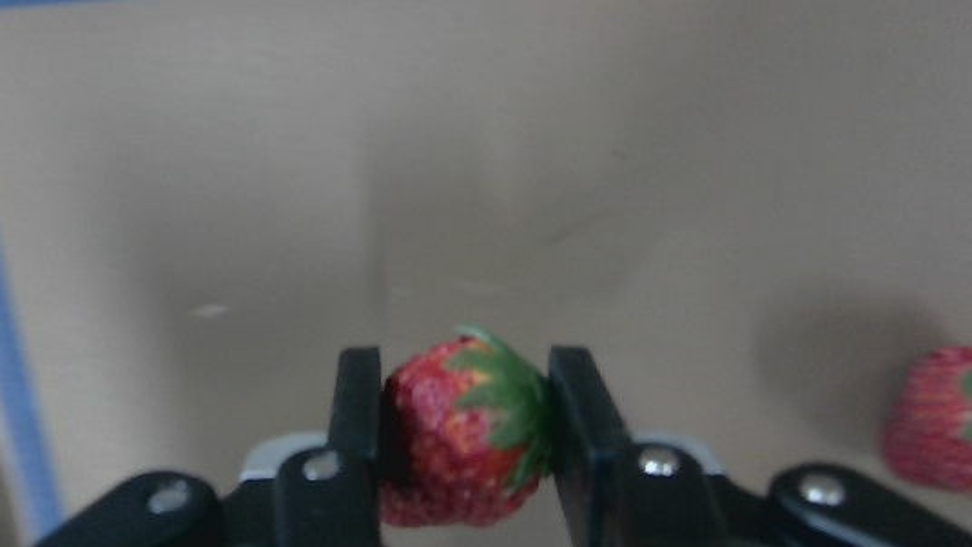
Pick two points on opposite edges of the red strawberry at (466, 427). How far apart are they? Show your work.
Physical size ≈ 3.1 cm
Opposite edges: (466, 335), (466, 524)
Apparent size = 524 - 335 = 189 px
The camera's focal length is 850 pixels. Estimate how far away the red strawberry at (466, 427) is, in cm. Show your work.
Distance = focal length · physical size / apparent size = 850 · 3.1 / 189 = 13.9 cm
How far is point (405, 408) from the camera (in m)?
0.14
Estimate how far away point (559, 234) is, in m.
0.18
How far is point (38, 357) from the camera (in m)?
0.19
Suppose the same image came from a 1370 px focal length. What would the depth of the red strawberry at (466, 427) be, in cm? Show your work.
Distance = focal length · physical size / apparent size = 1370 · 3.1 / 189 = 22.5 cm
